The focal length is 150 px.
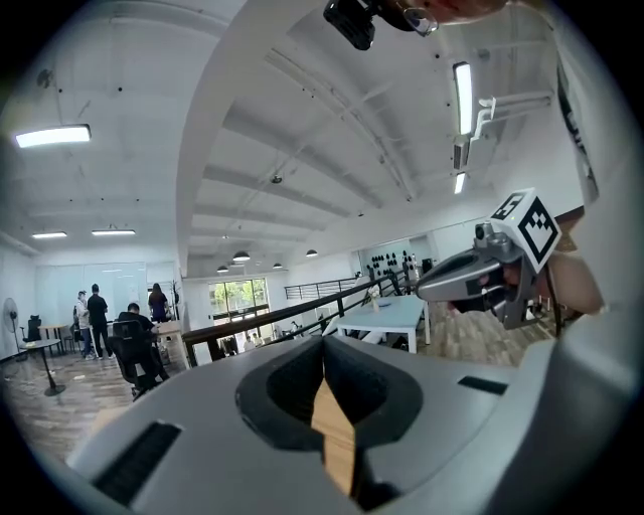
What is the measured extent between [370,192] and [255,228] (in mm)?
4449

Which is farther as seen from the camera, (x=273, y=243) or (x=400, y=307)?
(x=273, y=243)

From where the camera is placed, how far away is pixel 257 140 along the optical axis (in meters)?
1.957

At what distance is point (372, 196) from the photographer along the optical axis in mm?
4867

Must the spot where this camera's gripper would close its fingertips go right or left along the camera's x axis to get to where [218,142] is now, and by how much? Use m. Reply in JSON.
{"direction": "left", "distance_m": 1.816}

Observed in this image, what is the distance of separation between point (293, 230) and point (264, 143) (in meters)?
4.588

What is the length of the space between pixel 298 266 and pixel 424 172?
6118 mm

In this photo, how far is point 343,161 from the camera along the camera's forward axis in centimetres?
305.2

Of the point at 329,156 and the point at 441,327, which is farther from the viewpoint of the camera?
the point at 329,156

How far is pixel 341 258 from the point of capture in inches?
246.16

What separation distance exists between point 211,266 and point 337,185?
606.8 centimetres

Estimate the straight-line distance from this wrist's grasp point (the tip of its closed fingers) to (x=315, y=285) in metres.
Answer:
6.715

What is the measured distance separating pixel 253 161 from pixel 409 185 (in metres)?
4.172

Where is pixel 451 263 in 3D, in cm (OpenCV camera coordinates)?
(18.1, 0.5, 17.5)

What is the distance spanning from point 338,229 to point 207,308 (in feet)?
21.983

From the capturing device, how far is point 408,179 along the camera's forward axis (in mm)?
3592

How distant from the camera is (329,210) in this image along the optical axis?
17.692 feet

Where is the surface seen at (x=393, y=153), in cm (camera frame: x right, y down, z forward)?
(152.5, -223.8, 263.9)

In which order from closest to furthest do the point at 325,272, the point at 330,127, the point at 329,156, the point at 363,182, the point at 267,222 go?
the point at 330,127 < the point at 329,156 < the point at 363,182 < the point at 267,222 < the point at 325,272

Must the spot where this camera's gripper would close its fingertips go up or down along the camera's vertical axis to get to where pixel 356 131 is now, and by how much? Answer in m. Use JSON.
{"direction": "up", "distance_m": 2.120}

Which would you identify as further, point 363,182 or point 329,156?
point 363,182

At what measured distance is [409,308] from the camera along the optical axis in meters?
1.540

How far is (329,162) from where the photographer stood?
304.1 centimetres

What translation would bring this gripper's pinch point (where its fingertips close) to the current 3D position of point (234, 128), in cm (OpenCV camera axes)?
(-129.4, -201.6, 155.2)

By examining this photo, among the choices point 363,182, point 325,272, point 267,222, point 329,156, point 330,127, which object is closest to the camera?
point 330,127

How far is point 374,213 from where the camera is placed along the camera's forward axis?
18.677 ft

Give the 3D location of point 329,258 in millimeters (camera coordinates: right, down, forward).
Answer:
(353, -67, 6520)
